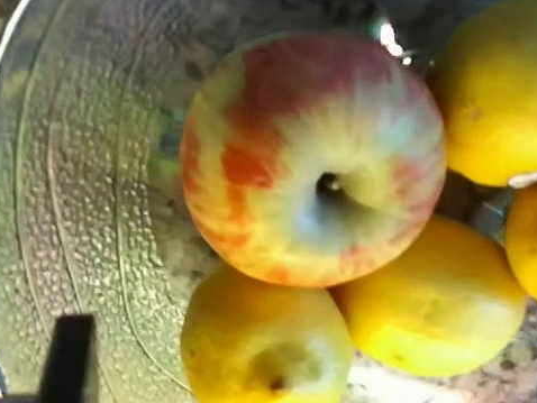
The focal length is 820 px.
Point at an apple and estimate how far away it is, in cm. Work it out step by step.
Pixel: (312, 144)
Opposite edges: (181, 159), (444, 159)
Apparent size = 444 - 181 = 263 px
True size ~ 7.9 cm
Depth = focal length * true size / apparent size = 820 * 7.9 / 263 = 24.6 cm
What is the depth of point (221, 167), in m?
0.240
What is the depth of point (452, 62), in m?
0.256
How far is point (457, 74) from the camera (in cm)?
25.3
